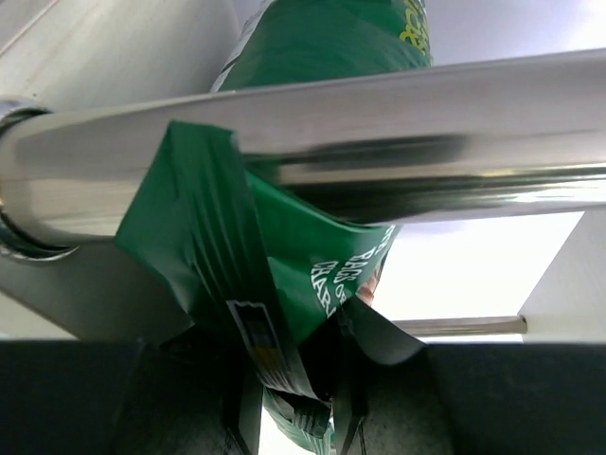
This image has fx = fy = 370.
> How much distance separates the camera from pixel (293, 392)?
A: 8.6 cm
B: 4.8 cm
A: 8.6 cm
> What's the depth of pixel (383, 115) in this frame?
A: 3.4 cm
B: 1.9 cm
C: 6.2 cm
C: 6.2 cm
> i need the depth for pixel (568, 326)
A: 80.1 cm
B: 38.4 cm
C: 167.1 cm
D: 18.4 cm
B: 38.4 cm
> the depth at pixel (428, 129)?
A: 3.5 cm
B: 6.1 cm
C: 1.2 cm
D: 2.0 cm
B: 6.1 cm
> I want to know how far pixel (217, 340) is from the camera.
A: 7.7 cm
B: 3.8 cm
A: 7.7 cm
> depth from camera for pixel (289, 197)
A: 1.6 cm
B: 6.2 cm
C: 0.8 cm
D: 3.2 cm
B: 6.2 cm
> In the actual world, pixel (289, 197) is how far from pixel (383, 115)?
2.1 cm
